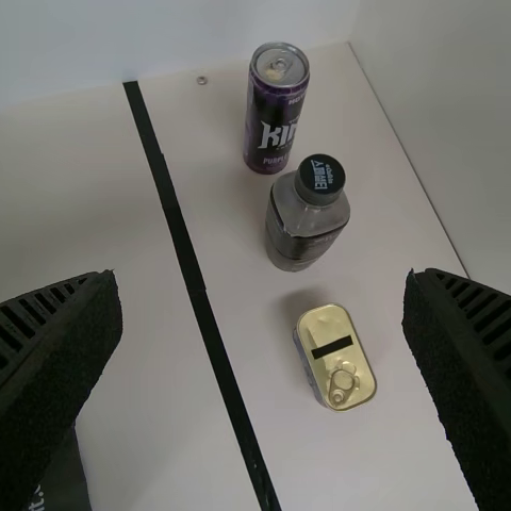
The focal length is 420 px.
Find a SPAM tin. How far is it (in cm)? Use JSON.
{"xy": [323, 325], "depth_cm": 41.6}
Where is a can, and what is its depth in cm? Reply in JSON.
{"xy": [273, 124], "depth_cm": 42.1}
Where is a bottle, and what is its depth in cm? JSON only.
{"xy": [306, 226], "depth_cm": 36.4}
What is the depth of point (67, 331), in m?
0.08
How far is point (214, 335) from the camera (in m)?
0.44
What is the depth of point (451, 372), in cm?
8.0
